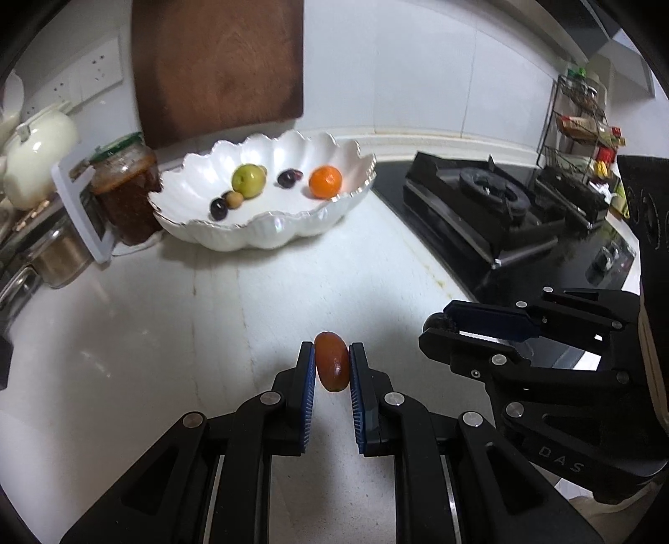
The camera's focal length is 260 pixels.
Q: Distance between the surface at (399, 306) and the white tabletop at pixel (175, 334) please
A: About 20 centimeters.
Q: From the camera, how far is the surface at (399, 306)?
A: About 22 centimeters.
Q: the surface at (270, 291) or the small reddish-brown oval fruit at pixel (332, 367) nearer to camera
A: The small reddish-brown oval fruit at pixel (332, 367).
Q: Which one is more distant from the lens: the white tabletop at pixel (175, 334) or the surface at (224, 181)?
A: The surface at (224, 181).
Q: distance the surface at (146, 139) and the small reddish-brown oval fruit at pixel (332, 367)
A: About 43 centimeters.
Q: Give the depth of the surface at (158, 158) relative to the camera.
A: About 34 centimeters.
